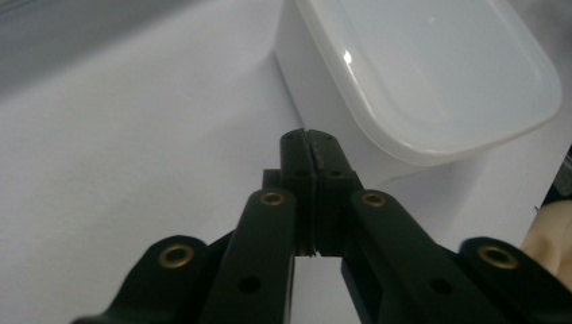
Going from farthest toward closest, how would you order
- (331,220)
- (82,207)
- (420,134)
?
(82,207)
(420,134)
(331,220)

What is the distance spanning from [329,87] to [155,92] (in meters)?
0.097

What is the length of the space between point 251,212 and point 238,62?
0.429 ft

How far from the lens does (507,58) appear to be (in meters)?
0.136

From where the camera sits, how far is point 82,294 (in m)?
0.120

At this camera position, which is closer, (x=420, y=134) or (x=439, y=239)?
(x=420, y=134)

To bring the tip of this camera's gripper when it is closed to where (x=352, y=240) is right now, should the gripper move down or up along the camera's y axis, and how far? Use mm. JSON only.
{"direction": "down", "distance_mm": 25}

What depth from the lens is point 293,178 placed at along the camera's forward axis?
8.4 centimetres

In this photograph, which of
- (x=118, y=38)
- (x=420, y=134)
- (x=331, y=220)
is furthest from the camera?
(x=118, y=38)

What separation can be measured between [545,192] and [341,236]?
20.6 centimetres

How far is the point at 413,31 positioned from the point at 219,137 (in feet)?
0.350

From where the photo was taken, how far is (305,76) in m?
0.153

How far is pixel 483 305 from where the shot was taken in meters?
0.048

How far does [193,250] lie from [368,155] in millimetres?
73

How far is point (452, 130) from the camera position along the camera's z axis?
11.4 centimetres

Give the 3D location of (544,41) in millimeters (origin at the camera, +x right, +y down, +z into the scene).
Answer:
(237, -111, 268)

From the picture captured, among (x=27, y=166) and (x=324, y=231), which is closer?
(x=324, y=231)

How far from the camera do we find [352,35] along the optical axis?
0.394ft

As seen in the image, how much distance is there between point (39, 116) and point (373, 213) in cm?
16.0

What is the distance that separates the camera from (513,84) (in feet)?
0.428

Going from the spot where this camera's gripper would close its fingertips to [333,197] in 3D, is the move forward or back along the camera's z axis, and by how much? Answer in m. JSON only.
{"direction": "back", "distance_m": 0.024}

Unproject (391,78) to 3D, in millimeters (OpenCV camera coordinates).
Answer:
(42, -33, 116)

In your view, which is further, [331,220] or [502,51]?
[502,51]

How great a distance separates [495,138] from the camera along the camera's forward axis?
0.386 feet

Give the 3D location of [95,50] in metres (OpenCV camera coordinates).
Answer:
(-0.105, -0.061, 0.159)

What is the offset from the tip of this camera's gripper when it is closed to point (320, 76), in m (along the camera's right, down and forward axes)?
(0.010, -0.033, 0.020)

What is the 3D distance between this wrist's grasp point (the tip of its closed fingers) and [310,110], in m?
0.056
